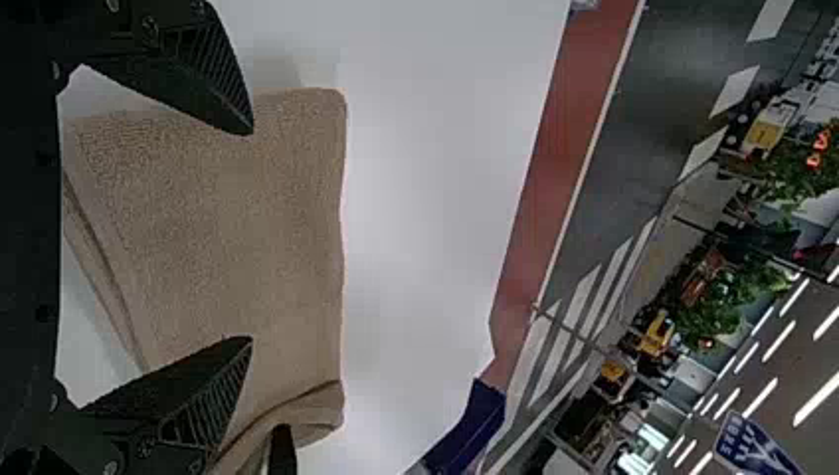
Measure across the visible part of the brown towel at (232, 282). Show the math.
Physical size ≈ 18.7 cm
Edges: (92, 282), (341, 282)
Size in pixels = 341 - 92 = 249 px
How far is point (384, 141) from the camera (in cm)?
38.7
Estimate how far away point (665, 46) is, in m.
3.198
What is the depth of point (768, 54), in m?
6.214
